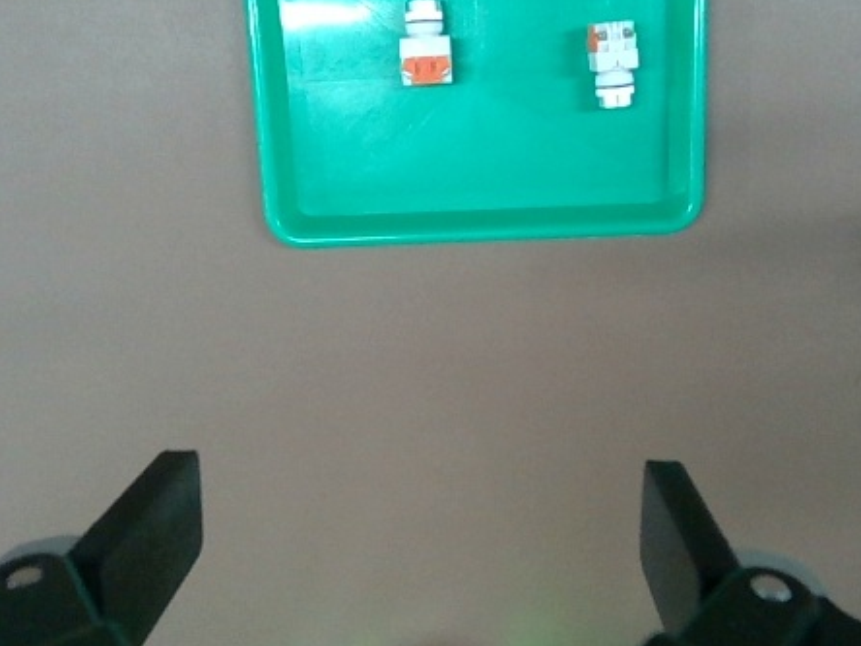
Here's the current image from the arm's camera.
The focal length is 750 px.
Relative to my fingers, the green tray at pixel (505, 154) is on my right.
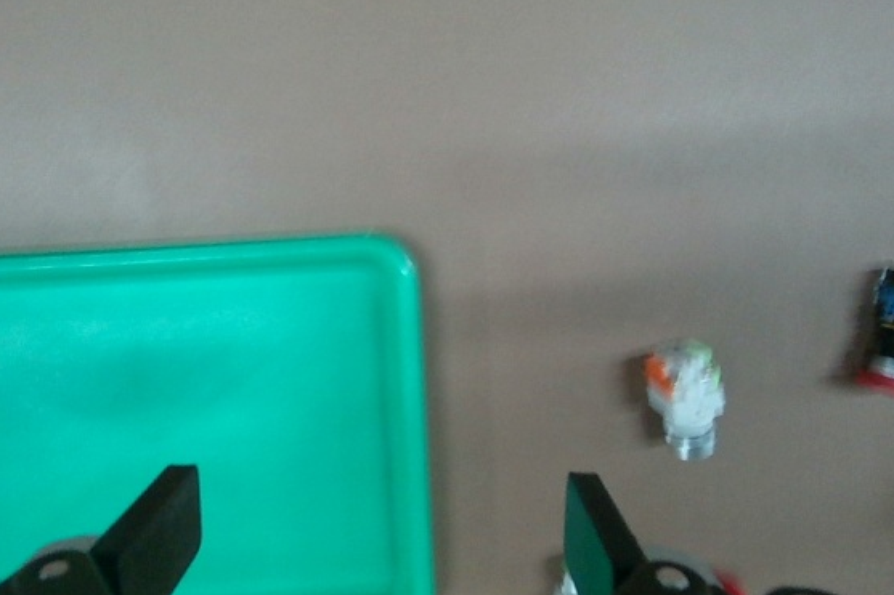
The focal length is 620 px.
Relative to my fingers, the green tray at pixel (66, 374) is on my left.
